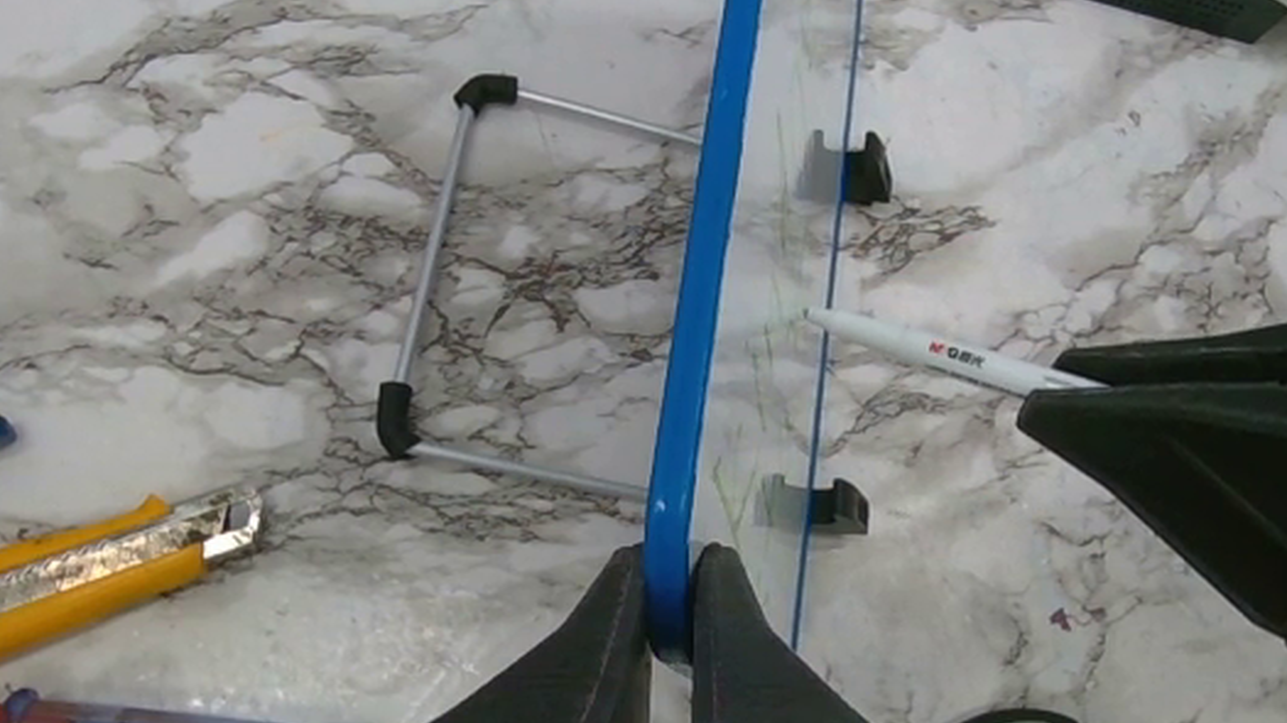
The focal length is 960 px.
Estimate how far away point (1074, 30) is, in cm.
45.7
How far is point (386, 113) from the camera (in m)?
0.36
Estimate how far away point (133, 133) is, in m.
0.34
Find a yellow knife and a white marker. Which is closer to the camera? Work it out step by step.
Yellow knife: pixel (8, 601), depth ≈ 28.0 cm
White marker: pixel (989, 368), depth ≈ 25.0 cm
Depths: 25.0 < 28.0
Closer to the camera: white marker
